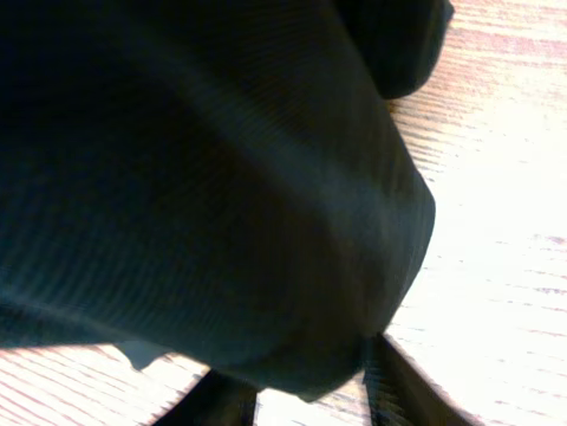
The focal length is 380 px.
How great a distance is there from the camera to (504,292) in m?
0.18

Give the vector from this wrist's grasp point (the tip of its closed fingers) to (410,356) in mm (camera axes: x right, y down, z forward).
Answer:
(54, 35, 85)

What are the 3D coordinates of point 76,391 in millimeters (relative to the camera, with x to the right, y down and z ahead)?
(-110, 94, 211)

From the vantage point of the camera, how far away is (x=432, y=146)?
0.20 m

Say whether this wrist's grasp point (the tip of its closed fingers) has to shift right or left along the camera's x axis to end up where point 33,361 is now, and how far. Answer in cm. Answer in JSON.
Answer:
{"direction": "left", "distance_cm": 14.4}

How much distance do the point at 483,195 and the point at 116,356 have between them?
21.1 cm

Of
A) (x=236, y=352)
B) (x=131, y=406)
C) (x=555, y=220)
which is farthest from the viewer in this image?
(x=131, y=406)

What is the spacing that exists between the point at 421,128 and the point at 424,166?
22 millimetres

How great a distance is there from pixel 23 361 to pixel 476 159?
270 millimetres

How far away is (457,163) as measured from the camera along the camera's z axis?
195 mm

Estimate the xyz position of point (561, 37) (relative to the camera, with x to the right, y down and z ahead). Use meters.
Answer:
(0.153, -0.097, 0.198)

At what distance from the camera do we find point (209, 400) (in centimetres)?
6.3

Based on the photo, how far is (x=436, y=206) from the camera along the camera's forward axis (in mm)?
193

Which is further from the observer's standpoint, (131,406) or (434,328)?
(131,406)

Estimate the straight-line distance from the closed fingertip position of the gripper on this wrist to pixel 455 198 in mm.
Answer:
133

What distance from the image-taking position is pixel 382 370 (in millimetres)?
81

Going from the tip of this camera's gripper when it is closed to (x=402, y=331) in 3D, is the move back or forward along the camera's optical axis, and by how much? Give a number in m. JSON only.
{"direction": "forward", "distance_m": 0.088}

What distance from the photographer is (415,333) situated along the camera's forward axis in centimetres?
18.1

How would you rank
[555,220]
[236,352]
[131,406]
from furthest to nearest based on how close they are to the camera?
1. [131,406]
2. [555,220]
3. [236,352]

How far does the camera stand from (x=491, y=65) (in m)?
0.20

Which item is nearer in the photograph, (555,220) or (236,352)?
(236,352)

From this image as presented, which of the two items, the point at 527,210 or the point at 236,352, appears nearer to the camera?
the point at 236,352

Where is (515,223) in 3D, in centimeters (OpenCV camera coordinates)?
(11.6, 0.5, 18.2)

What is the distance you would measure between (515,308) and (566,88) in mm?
120

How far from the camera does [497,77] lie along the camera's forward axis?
200 millimetres

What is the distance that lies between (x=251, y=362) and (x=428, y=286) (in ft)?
0.41

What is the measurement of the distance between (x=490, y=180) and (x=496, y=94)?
49 mm
